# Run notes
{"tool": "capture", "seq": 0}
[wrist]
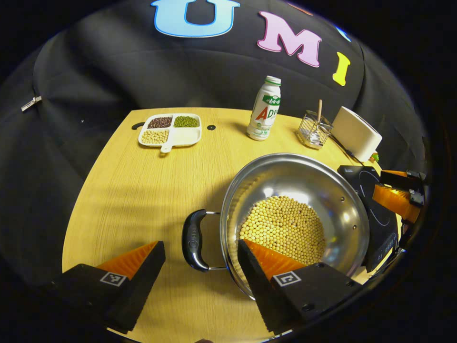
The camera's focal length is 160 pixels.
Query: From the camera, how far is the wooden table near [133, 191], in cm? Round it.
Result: 23 centimeters
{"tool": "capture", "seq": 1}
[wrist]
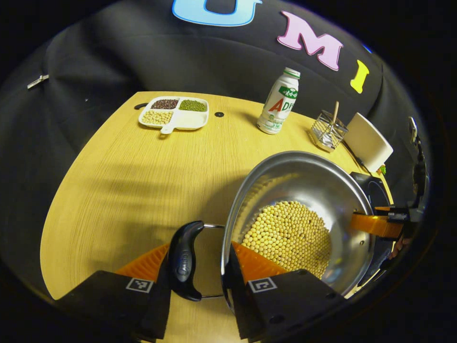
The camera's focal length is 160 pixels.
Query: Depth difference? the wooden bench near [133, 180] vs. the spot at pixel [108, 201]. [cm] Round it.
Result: 3 centimeters
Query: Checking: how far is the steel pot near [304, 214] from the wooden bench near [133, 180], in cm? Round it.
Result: 29 centimeters
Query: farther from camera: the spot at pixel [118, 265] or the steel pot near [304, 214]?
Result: the steel pot near [304, 214]
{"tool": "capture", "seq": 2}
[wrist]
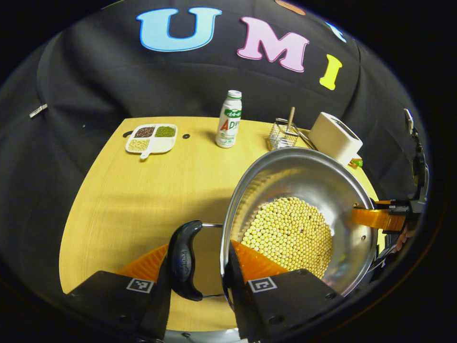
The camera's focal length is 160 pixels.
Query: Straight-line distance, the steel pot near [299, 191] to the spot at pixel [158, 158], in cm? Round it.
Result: 36 centimeters
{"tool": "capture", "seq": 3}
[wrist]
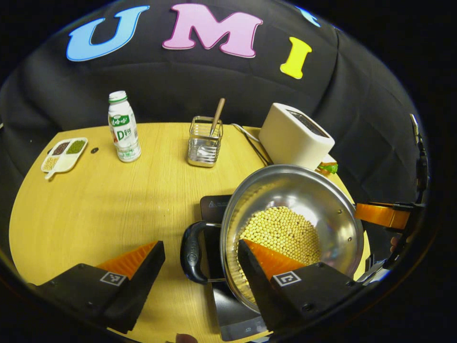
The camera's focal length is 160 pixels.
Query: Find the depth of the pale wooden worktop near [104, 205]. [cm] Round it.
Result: 23 centimeters
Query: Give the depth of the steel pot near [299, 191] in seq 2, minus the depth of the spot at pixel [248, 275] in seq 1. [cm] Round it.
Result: 17 centimeters
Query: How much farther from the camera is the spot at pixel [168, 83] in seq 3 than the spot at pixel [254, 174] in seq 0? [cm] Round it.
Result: 21 centimeters
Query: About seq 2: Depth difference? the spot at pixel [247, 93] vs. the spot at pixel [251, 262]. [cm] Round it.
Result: 53 centimeters
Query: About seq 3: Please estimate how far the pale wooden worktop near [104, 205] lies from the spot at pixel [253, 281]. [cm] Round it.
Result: 31 centimeters
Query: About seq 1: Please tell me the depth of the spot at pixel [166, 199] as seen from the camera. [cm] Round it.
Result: 19 centimeters
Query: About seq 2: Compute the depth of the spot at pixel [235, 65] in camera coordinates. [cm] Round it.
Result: 51 centimeters
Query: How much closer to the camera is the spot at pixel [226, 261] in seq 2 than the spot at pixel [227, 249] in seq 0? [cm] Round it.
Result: 4 centimeters
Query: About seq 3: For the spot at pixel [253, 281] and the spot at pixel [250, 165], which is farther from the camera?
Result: the spot at pixel [250, 165]
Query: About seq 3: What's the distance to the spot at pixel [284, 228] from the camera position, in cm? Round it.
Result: 23 centimeters
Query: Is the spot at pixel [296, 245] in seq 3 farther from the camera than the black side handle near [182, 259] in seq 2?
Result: yes
